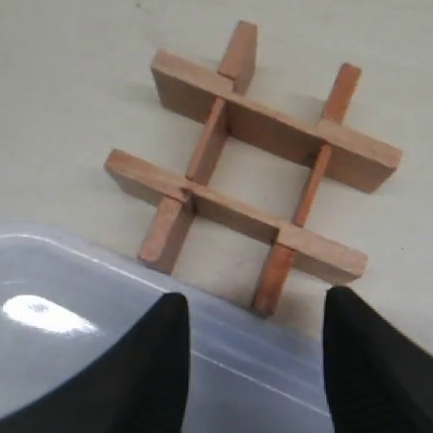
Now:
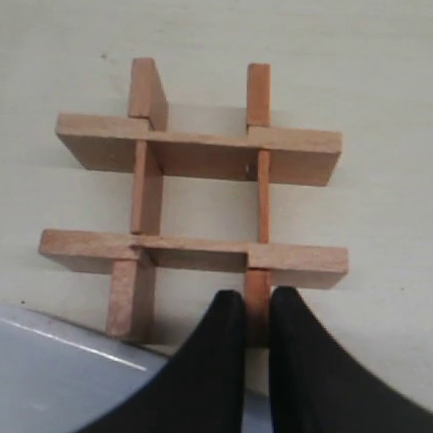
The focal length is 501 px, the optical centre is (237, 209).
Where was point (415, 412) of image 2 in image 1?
on the gripper
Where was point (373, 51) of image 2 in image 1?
[404, 25]
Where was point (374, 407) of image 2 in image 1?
on the gripper
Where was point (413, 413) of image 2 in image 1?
on the gripper
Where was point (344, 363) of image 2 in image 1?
on the gripper
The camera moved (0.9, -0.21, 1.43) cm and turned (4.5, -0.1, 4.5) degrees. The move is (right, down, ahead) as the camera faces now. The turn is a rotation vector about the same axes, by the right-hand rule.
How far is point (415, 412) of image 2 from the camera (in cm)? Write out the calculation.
Same point in image 1: it moves with the camera, so can't triangulate
Depth by eye ≈ 6.7 cm
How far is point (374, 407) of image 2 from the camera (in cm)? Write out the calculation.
Same point in image 1: it moves with the camera, so can't triangulate
Depth by eye ≈ 6.8 cm
